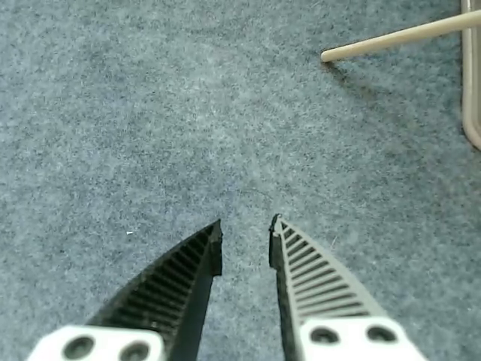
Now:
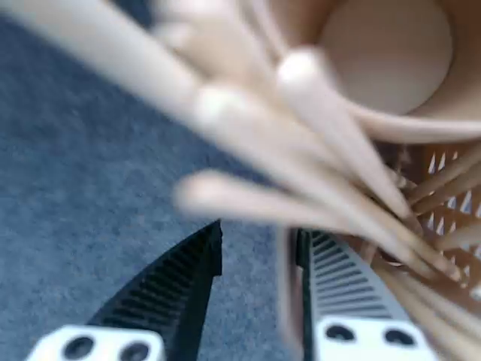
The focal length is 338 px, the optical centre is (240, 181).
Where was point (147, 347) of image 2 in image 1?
on the gripper
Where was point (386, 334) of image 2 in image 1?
on the gripper
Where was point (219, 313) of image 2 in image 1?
[148, 150]
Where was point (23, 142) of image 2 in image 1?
out of view
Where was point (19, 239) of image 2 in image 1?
out of view
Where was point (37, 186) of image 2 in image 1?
out of view
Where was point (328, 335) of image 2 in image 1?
on the gripper
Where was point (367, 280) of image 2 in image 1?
on the gripper
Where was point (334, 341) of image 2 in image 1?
on the gripper
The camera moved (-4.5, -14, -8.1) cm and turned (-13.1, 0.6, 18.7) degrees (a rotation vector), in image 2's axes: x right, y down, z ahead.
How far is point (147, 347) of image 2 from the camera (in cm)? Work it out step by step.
Same point in image 1: it moves with the camera, so can't triangulate
Estimated depth ≈ 7.2 cm
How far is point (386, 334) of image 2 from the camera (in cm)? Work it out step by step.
Same point in image 1: it moves with the camera, so can't triangulate
Estimated depth ≈ 7.5 cm
